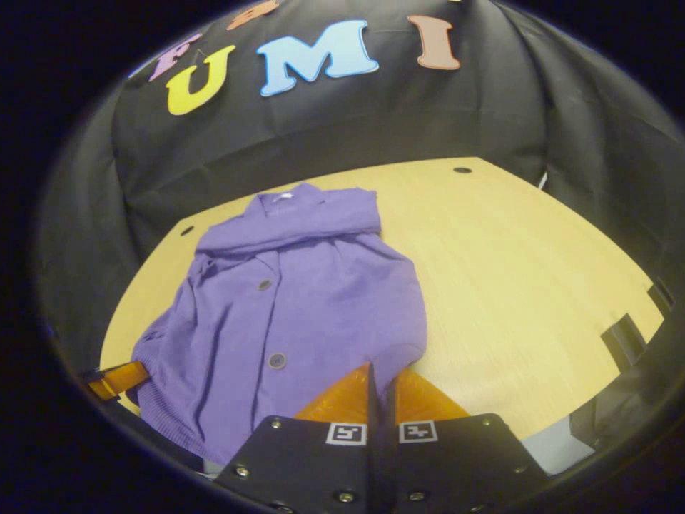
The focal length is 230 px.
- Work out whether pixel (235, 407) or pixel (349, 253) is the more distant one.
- pixel (349, 253)
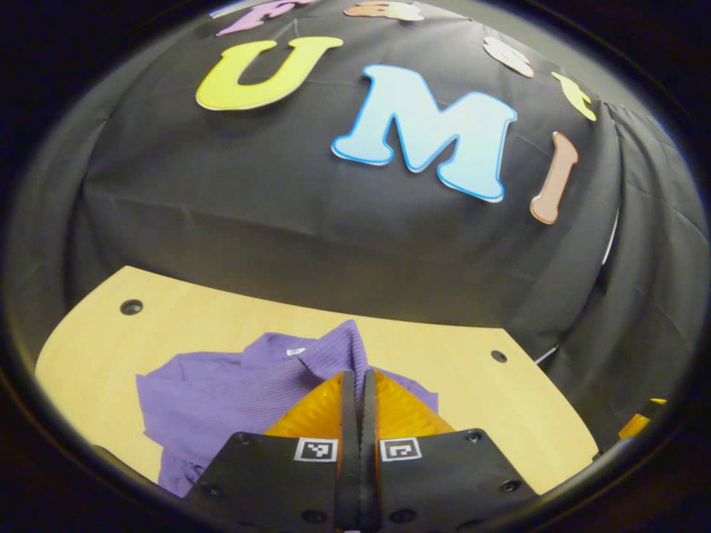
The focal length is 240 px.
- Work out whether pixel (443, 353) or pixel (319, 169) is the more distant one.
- pixel (443, 353)
